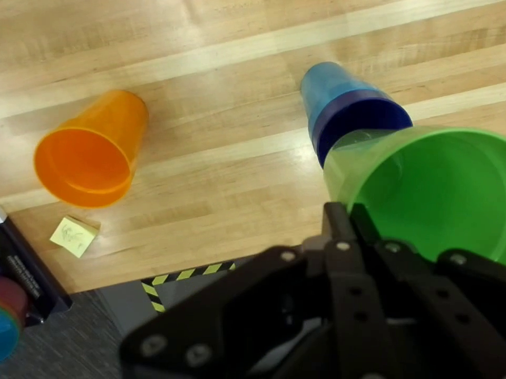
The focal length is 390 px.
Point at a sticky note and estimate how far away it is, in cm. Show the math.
Position in the image: (74, 236)
Edge pixels: (58, 225), (90, 244)
Span in pixels = sqrt((90 - 58)**2 + (244 - 225)**2) = 37 px
Physical span ~ 5.1 cm
Depth = focal length * physical span / span in pixels = 390 * 5.1 / 37 = 53.8 cm
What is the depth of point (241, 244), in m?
0.622
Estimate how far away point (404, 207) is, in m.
0.283
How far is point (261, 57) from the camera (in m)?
0.473
